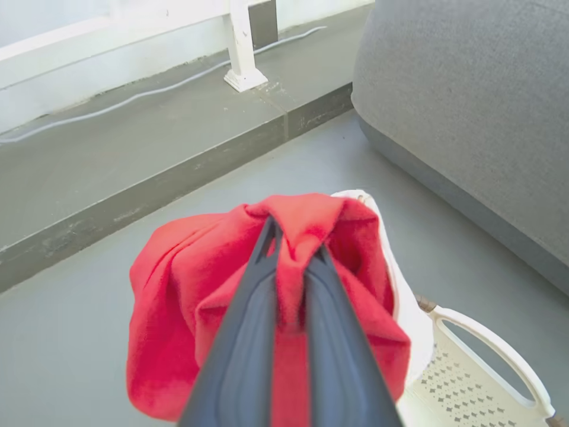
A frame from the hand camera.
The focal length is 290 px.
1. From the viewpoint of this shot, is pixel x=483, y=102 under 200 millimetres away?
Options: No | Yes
No
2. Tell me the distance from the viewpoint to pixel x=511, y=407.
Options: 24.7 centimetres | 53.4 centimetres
24.7 centimetres
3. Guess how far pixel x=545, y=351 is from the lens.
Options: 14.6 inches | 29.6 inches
14.6 inches
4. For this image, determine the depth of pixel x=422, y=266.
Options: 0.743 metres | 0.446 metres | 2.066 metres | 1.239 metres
0.446 metres
